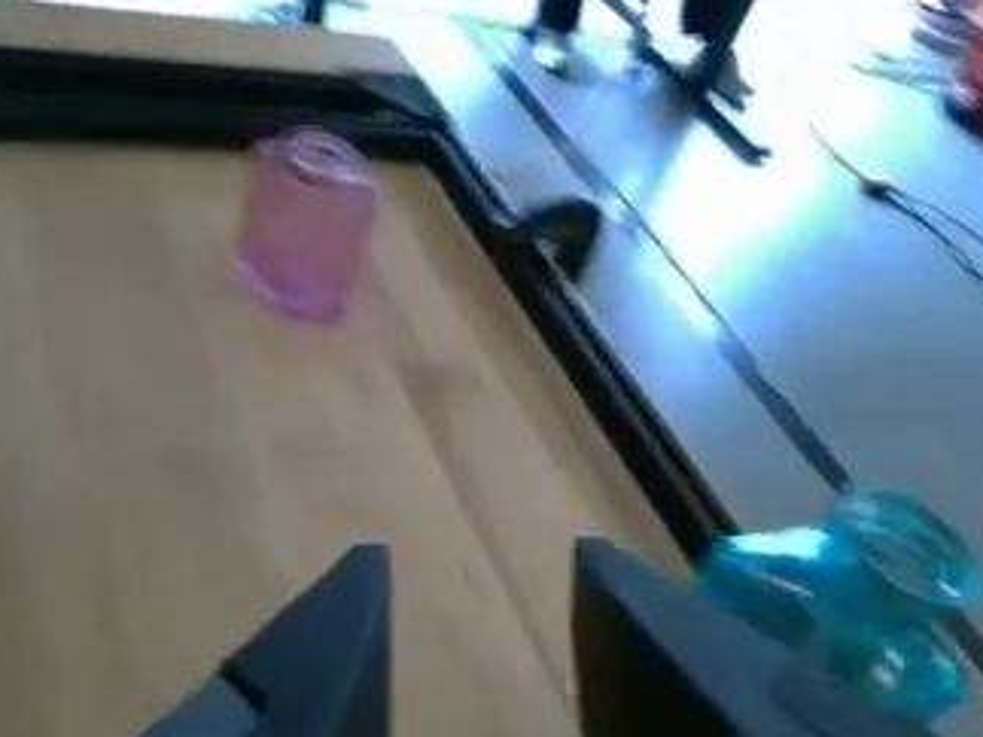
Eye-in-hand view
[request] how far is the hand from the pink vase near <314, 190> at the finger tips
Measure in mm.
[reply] Approximately 380 millimetres.
